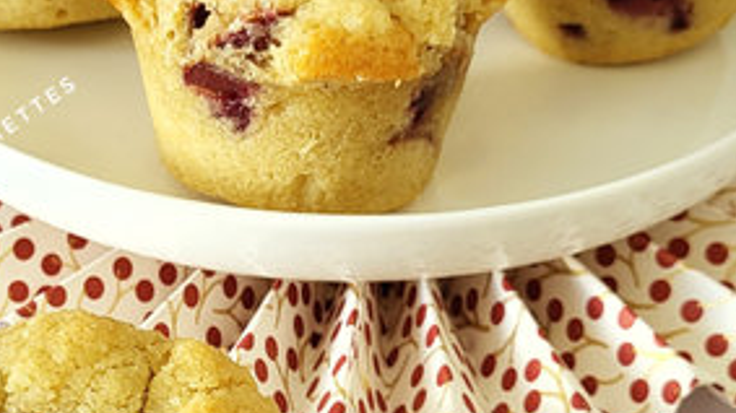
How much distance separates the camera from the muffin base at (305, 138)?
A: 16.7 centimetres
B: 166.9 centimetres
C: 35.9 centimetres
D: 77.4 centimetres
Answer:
C: 35.9 centimetres
